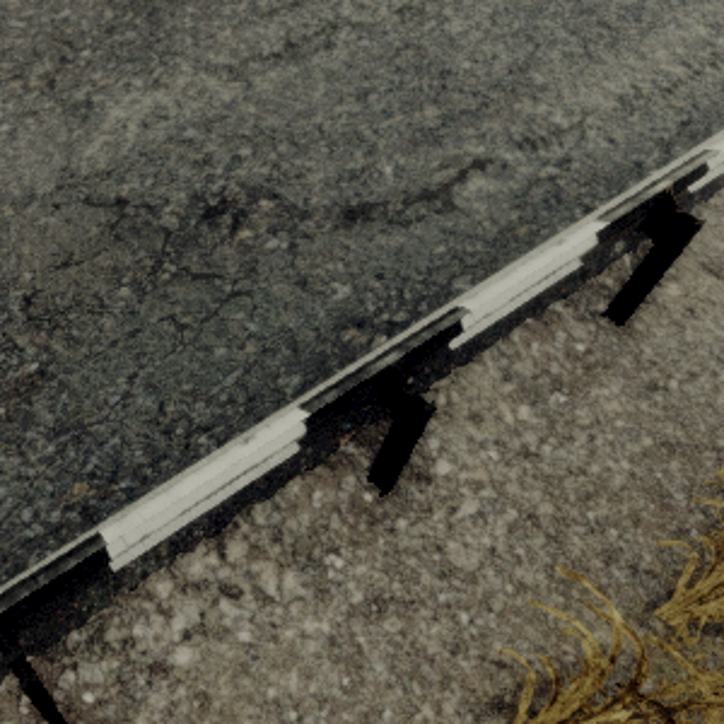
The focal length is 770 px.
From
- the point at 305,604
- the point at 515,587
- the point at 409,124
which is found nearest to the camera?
the point at 305,604

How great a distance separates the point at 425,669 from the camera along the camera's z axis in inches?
147

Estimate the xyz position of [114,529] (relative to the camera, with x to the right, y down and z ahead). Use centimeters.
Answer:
(-96, 65, 283)

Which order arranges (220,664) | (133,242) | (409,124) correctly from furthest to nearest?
(409,124) → (133,242) → (220,664)

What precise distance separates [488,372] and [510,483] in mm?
711

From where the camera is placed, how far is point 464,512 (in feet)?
14.1

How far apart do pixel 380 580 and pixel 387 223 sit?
2.33 metres

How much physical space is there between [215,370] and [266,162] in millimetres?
1689

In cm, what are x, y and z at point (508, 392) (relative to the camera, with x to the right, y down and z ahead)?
(81, 19, 480)

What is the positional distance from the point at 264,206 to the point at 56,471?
7.29ft

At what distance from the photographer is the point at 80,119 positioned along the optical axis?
16.8 ft

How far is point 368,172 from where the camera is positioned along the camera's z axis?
17.7ft

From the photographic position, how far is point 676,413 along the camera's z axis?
16.3 ft

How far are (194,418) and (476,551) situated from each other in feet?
5.37

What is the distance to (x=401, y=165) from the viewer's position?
5489 millimetres

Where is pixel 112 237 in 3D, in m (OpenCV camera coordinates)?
(-1.54, -0.76, 4.60)

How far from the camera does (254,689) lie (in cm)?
350

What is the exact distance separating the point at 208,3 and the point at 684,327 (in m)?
4.17

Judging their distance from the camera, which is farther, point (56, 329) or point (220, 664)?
point (56, 329)

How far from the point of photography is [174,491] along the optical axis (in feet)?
9.79

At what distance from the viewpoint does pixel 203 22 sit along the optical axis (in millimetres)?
5957

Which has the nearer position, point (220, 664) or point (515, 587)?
point (220, 664)

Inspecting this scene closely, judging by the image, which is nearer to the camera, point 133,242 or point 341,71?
point 133,242
